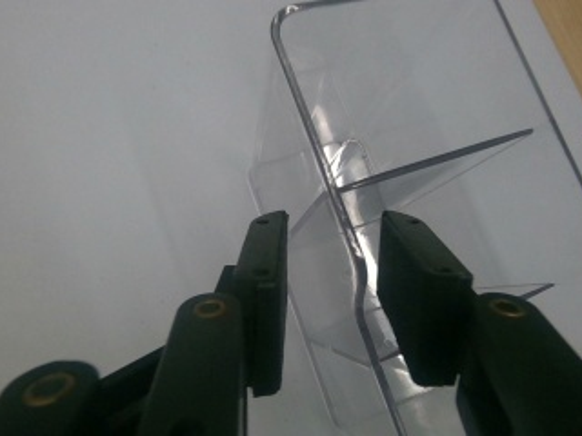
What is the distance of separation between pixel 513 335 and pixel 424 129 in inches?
6.36

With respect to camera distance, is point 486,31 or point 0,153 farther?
point 486,31

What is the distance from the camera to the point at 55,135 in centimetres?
17.3

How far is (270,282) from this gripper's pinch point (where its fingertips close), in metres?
0.04

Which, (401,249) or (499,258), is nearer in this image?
(401,249)

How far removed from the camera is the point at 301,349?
0.17m

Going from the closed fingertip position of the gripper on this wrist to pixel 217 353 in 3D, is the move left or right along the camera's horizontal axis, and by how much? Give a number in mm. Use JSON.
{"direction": "left", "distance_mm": 19}

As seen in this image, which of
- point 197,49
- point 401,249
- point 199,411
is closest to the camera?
point 199,411

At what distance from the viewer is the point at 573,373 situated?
0.182 ft

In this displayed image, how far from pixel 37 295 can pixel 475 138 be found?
0.22m

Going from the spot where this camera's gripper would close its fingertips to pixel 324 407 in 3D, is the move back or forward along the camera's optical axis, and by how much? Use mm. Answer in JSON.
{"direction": "forward", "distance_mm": 55}

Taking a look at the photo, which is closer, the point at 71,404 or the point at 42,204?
the point at 71,404

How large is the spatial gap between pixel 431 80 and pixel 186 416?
21.4cm

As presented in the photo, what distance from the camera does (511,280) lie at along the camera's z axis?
196 mm

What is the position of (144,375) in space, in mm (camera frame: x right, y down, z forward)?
(-24, 25, 63)

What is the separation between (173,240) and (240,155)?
1.98 inches

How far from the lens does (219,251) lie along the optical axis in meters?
0.17

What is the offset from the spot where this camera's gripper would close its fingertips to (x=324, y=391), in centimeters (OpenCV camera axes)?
(0.6, 6.6, 5.7)

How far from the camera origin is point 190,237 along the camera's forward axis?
17.4cm

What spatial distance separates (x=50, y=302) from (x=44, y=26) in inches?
5.02

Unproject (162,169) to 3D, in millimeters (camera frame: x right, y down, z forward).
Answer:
(-58, -22, 178)

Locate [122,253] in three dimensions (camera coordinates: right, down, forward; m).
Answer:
(-0.072, 0.015, 0.167)

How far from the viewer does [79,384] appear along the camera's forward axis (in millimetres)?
54

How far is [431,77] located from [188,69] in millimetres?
129

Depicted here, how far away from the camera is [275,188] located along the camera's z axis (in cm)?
17.4

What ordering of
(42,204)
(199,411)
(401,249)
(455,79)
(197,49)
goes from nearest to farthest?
(199,411)
(401,249)
(42,204)
(197,49)
(455,79)

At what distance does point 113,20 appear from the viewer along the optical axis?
0.19 metres
